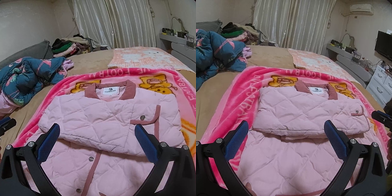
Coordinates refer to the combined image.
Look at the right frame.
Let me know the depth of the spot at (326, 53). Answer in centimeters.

263.6

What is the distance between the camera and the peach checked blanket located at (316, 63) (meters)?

0.998

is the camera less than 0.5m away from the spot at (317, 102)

Yes

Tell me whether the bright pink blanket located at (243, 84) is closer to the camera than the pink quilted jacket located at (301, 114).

No

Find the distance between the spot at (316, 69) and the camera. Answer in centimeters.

81.3

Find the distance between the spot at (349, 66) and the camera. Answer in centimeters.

167.8

